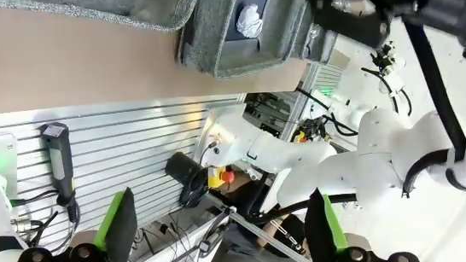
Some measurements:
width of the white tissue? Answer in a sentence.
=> A grasp on the white tissue requires a jaw opening of about 0.045 m.
